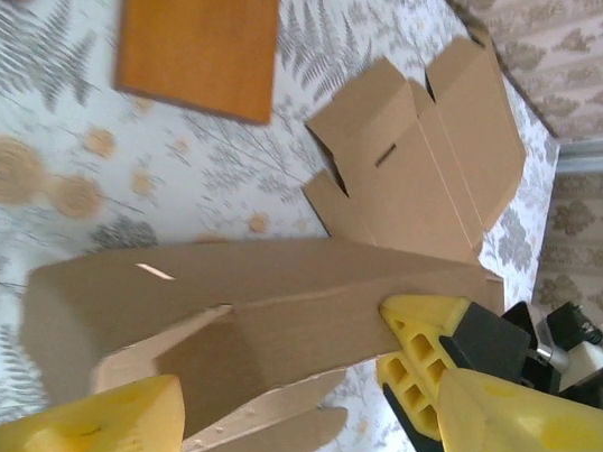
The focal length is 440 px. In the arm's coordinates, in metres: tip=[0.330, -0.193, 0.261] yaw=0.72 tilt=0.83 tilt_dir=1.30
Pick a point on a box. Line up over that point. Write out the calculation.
Box: pixel (258, 325)
Spot straight below the gripper: (156, 327)
Gap right in the picture ≈ 0.032 m
Gap up in the picture ≈ -0.003 m
Picture right, in the arm's axes = (cos(yaw), sin(yaw)) = (cos(0.72), sin(0.72)) = (0.752, 0.659)
Picture up, in the arm's axes = (-sin(yaw), cos(yaw)) = (-0.659, 0.752)
Move = gap right × picture right + gap up × picture up = 0.032 × (0.752, 0.659) + (-0.003) × (-0.659, 0.752) = (0.026, 0.019) m
New position = tip + move = (0.330, -0.193) + (0.026, 0.019) = (0.356, -0.174) m
Length of the move = √(0.026² + 0.019²) = 0.032 m
Lined up already (within 0.02 m)? 0.032 ≥ 0.02, so no
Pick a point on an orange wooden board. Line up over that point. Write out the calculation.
Orange wooden board: pixel (198, 37)
Spot straight below the gripper: (156, 327)
Gap right in the picture ≈ 0.094 m
Gap up in the picture ≈ 0.169 m
Picture right, in the arm's axes = (cos(yaw), sin(yaw)) = (cos(0.72), sin(0.72)) = (0.752, 0.659)
Picture up, in the arm's axes = (-sin(yaw), cos(yaw)) = (-0.659, 0.752)
Move = gap right × picture right + gap up × picture up = 0.094 × (0.752, 0.659) + 0.169 × (-0.659, 0.752) = (-0.041, 0.189) m
New position = tip + move = (0.330, -0.193) + (-0.041, 0.189) = (0.289, -0.004) m
Length of the move = √((-0.041)² + 0.189²) = 0.193 m
Lined up already (within 0.02 m)? 0.193 ≥ 0.02, so no
